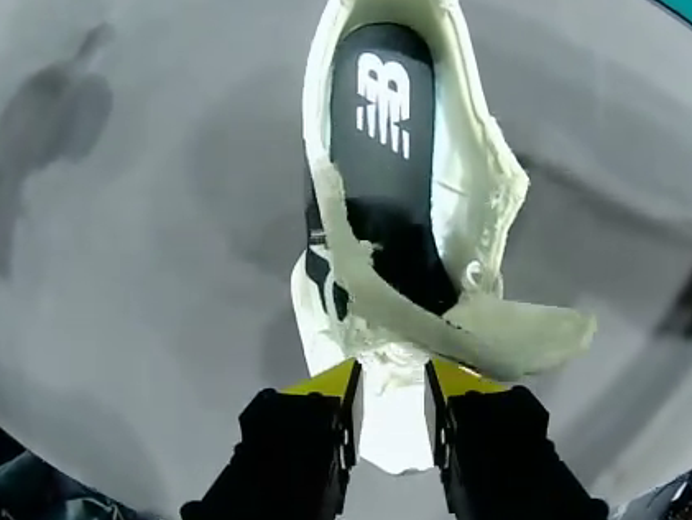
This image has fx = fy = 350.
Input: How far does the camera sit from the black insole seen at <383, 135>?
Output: 17.7 centimetres
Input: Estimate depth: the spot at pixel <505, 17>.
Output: 20.0 centimetres
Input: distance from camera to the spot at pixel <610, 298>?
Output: 22.2 centimetres
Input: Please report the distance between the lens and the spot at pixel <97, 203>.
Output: 22.8 centimetres
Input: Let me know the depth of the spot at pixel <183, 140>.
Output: 22.1 centimetres
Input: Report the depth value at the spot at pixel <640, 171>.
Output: 20.9 centimetres
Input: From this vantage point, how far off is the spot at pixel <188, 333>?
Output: 23.6 centimetres
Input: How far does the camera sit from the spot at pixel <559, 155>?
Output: 21.2 centimetres
